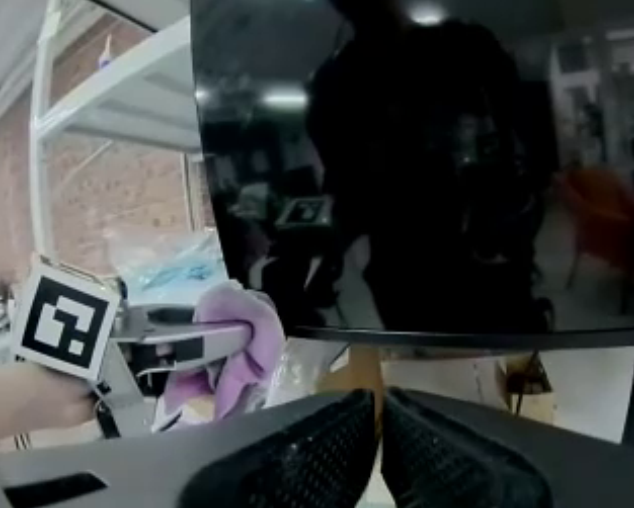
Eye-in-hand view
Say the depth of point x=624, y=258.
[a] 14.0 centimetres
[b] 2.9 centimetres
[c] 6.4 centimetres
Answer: a
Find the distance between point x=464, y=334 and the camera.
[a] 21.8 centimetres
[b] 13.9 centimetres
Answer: a
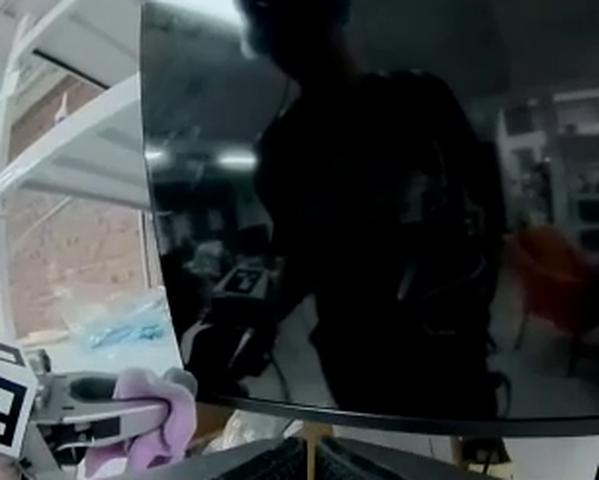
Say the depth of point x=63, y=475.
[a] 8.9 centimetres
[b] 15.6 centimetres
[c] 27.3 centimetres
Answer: b
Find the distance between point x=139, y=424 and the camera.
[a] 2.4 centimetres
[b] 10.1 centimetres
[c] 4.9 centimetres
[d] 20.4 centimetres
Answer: d
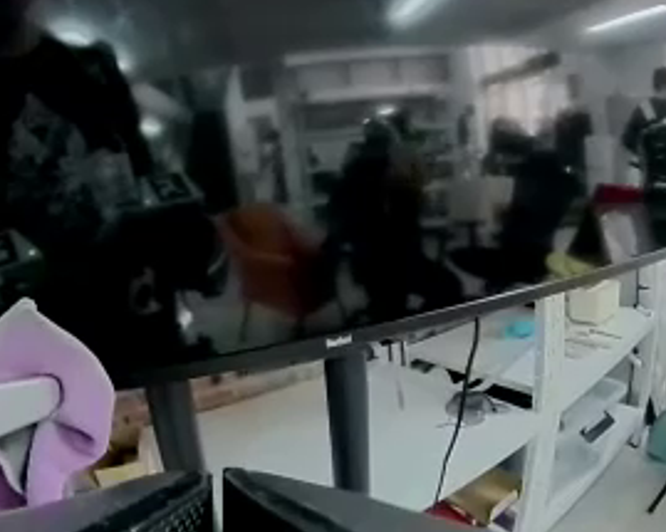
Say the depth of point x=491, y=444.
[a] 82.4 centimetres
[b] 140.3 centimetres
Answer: a
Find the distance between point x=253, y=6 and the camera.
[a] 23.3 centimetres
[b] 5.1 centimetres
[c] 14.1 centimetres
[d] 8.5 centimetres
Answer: a
